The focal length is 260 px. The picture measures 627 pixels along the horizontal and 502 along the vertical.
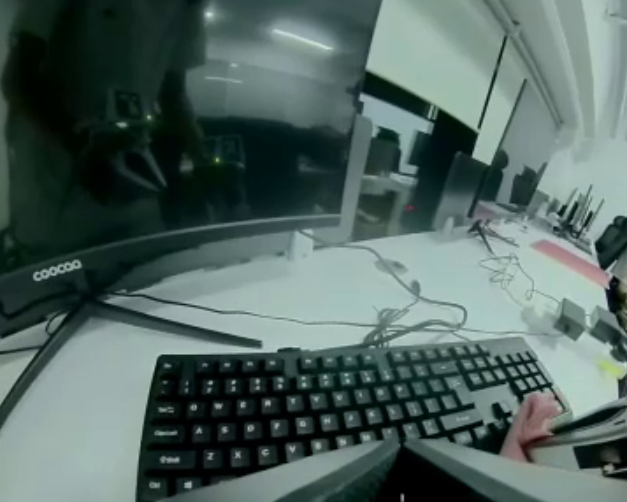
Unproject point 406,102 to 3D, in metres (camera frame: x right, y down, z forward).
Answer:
(0.291, -0.537, 0.874)

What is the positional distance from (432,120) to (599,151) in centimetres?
307.7

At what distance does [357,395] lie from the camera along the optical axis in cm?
19.5

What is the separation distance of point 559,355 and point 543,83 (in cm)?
219.6

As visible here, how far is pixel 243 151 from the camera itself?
0.267 meters

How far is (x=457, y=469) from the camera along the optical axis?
0.182 feet

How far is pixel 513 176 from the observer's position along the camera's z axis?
2.146 feet

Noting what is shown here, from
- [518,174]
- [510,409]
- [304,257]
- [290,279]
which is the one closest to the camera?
[510,409]

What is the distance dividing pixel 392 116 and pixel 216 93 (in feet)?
2.590

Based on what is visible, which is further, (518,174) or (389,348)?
(518,174)

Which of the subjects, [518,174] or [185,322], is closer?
[185,322]

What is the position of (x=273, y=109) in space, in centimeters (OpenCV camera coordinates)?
(-4.4, -13.8, 26.5)

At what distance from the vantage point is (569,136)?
210.7 cm

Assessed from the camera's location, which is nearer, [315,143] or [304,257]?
[315,143]

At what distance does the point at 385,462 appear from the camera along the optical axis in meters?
0.073

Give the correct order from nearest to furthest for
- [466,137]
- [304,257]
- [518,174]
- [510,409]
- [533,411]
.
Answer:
[533,411] < [510,409] < [304,257] < [518,174] < [466,137]

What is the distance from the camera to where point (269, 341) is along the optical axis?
0.298 metres

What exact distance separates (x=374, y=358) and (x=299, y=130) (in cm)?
24.6

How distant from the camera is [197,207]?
10.33 inches

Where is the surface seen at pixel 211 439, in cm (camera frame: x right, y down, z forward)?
(-8.1, 12.6, 16.2)

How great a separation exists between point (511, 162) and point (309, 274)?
2.053ft

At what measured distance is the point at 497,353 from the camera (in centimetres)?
24.6

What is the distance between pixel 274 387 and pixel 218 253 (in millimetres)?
254
